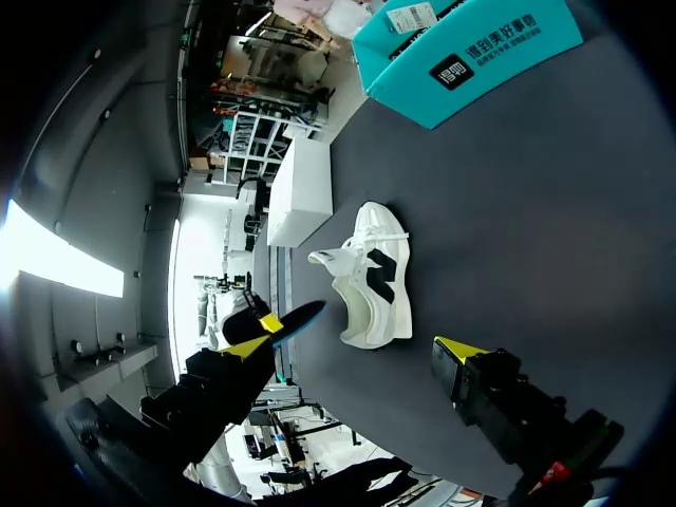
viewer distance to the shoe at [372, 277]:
0.38 m
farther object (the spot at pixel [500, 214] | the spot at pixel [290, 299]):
the spot at pixel [290, 299]
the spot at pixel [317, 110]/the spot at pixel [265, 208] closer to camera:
the spot at pixel [317, 110]
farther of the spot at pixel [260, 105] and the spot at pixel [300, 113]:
the spot at pixel [300, 113]
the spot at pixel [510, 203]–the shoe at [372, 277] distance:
0.25 m
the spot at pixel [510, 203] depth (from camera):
0.24 m
